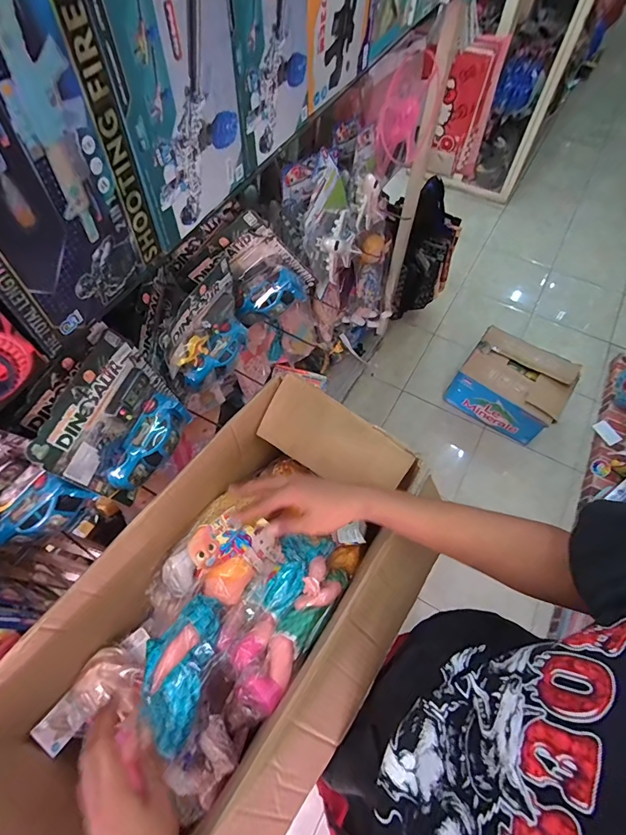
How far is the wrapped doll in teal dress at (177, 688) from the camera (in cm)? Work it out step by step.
Opposite edges: (209, 597), (161, 756)
True size ≈ 22.1 cm
Apparent size = √((209 − 161)² + (756 − 597)²) = 166 px
Focal length ≈ 400 px
Distance from the camera = focal length × true size / apparent size = 400 × 22.1 / 166 = 53.3 cm
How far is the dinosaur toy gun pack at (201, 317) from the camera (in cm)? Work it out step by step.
Opposite edges: (229, 271), (171, 378)
True size ≈ 20.8 cm
Apparent size = √((229 − 171)² + (378 − 271)²) = 122 px
Distance from the camera = focal length × true size / apparent size = 400 × 20.8 / 122 = 68.2 cm
